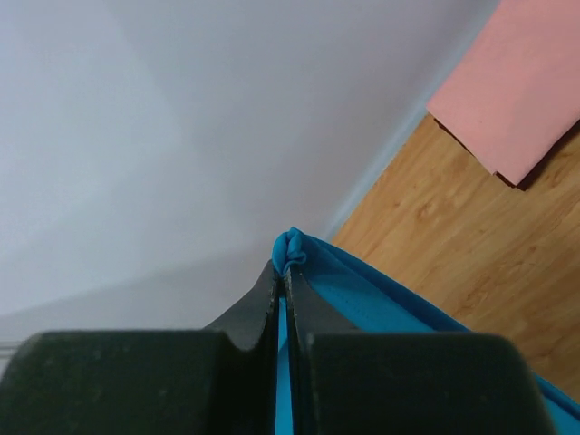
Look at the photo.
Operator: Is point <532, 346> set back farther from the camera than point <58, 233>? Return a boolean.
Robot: false
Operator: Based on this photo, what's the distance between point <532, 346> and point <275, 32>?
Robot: Just about 61.4 centimetres.
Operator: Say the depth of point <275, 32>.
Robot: I'd estimate 55.6 centimetres.
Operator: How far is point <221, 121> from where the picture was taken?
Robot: Point <221, 121> sits about 63.8 centimetres away.
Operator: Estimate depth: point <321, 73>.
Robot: Estimated at 62.9 centimetres.
